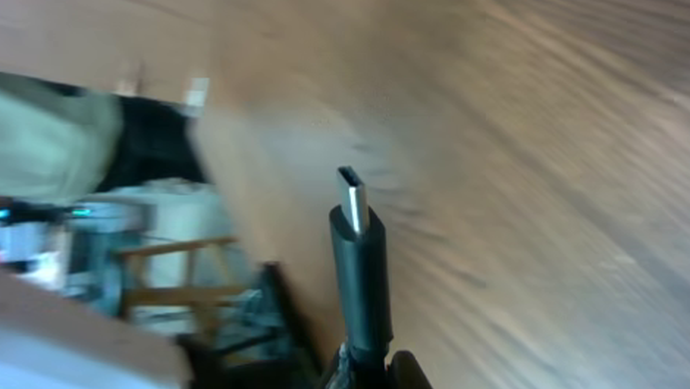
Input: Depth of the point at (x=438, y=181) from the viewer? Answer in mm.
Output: 364 millimetres
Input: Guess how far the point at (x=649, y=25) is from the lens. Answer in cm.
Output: 24.3 centimetres
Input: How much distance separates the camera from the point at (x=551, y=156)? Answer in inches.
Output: 11.2 inches
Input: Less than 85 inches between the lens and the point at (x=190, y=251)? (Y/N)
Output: N
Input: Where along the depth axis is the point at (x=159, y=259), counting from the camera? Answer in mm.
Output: 2929 millimetres
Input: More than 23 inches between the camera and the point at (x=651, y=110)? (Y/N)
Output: N
